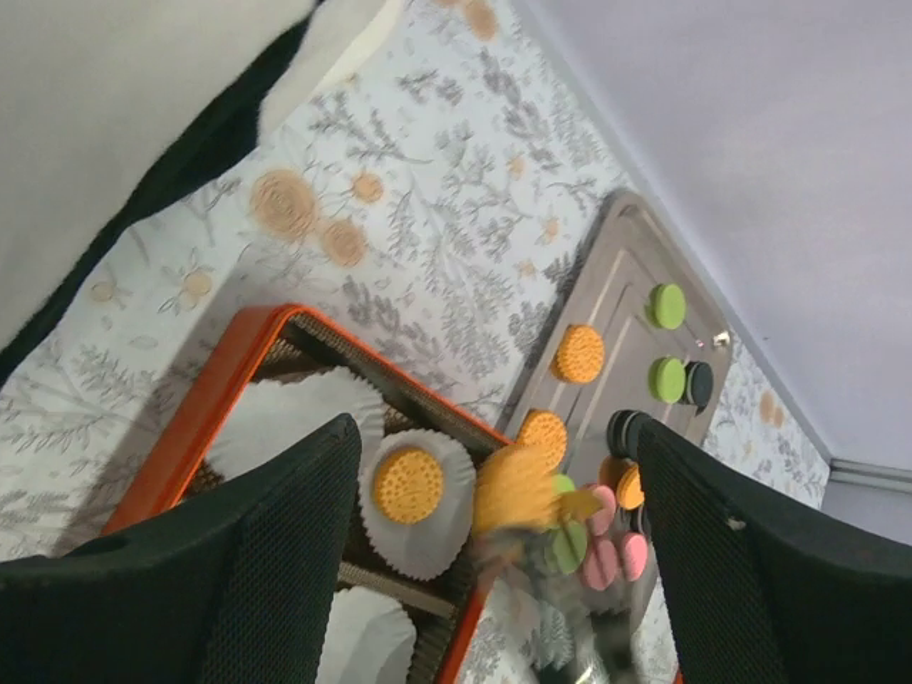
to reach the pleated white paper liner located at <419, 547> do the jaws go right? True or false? False
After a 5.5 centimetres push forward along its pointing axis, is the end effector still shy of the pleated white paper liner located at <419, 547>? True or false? True
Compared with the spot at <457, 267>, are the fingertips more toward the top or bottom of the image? Bottom
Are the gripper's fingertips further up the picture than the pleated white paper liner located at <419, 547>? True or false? True
